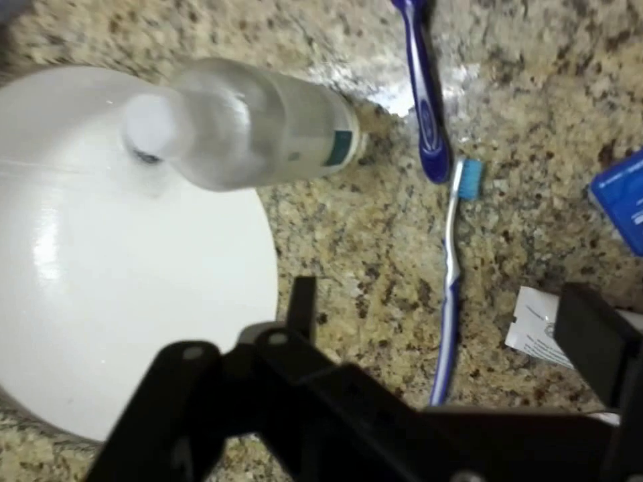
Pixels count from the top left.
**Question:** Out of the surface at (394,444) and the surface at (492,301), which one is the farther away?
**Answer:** the surface at (492,301)

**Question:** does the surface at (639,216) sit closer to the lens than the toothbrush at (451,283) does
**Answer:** yes

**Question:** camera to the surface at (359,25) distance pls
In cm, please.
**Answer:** 29.7cm

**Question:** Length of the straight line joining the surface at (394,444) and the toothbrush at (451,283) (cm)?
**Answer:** 23.7cm

